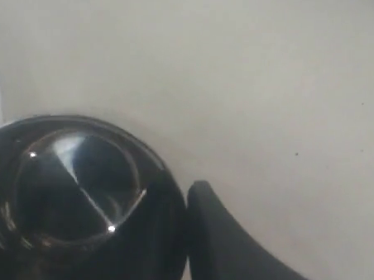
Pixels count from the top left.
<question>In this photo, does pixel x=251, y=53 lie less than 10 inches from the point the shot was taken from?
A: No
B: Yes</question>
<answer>B</answer>
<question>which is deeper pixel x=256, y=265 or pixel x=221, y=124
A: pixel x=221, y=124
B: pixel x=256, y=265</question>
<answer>A</answer>
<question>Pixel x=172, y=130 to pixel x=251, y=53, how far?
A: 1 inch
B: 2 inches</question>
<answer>B</answer>
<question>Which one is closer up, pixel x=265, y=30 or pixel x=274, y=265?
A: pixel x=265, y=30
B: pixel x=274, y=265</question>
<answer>B</answer>
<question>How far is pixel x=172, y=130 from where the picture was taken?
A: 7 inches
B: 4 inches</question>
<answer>A</answer>
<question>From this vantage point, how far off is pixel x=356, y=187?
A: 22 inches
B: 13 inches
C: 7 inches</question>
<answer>C</answer>
